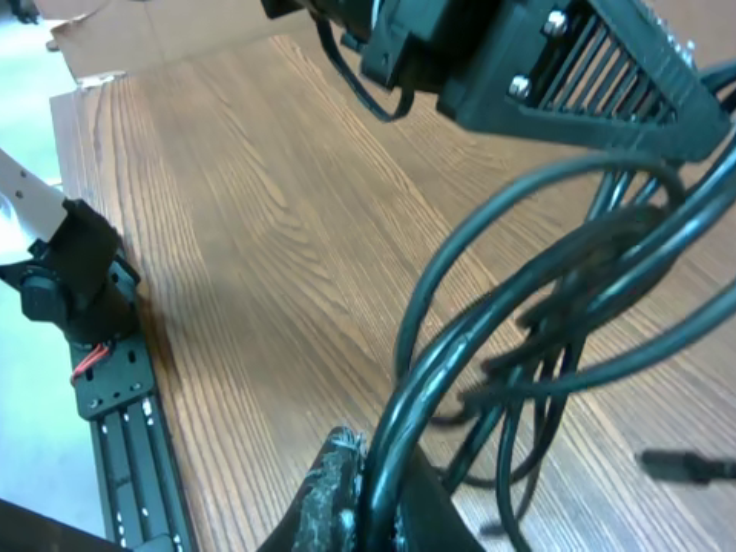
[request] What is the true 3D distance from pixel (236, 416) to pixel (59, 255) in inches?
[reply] About 8.2 inches.
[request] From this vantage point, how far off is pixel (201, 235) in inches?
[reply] I'd say 25.2 inches.
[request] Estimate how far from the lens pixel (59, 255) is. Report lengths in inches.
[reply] Around 16.2 inches.
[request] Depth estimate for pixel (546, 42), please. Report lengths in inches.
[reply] I'd say 6.2 inches.
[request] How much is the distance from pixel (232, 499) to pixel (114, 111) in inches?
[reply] Close to 27.5 inches.
